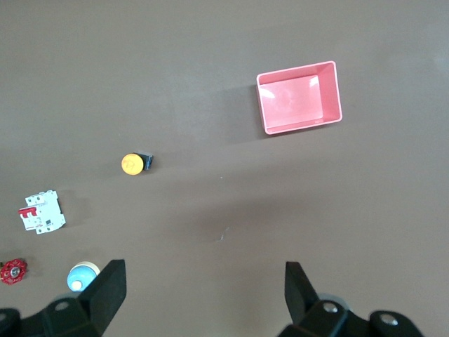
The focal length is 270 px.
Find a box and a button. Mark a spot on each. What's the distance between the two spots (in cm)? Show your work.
Box: pixel (299, 97), depth ≈ 55.6 cm
Button: pixel (132, 163), depth ≈ 49.3 cm
Gap across the image ≈ 35.0 cm
Depth gap = 55.6 - 49.3 = 6.3 cm
Straight-line distance = sqrt(gap across the image^2 + depth gap^2) = sqrt(35.0^2 + 6.3^2) = 35.6 cm
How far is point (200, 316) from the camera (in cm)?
62.4
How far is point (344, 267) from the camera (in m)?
0.614
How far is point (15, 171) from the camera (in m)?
0.566
